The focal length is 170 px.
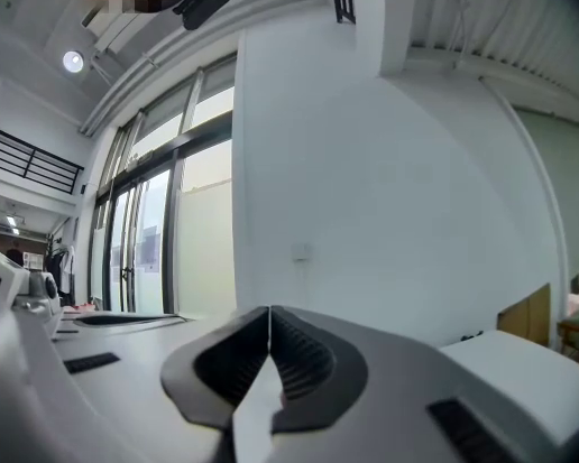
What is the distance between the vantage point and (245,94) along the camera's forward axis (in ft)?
3.636

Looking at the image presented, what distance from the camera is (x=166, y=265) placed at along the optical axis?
1320mm

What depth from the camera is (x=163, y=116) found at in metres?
1.985

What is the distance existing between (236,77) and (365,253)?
1.808 metres

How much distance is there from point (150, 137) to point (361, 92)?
293.8cm

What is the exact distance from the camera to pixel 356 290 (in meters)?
0.744

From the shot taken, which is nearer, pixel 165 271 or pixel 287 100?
pixel 287 100

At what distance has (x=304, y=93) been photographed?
98.0 centimetres

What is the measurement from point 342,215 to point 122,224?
2.571m

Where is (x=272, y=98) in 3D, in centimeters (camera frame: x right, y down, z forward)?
(-11.0, -98.3, 103.5)

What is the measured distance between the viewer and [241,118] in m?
1.064

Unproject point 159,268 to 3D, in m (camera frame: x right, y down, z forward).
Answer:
(-1.272, 0.389, 1.391)

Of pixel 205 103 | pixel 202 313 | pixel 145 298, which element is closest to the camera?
pixel 202 313

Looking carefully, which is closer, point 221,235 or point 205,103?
point 221,235

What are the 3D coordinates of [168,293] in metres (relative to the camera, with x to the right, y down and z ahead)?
(-1.079, 0.581, 1.279)

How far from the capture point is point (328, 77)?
0.961m

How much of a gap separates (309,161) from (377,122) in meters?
0.487

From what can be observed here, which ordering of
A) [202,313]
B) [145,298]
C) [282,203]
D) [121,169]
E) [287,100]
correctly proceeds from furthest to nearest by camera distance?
[121,169], [145,298], [202,313], [287,100], [282,203]

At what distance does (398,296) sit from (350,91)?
1.245 metres

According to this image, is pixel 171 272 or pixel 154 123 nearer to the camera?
pixel 171 272

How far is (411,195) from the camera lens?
744 millimetres

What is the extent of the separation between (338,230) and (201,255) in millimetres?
1126

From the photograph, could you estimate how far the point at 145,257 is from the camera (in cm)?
147.2
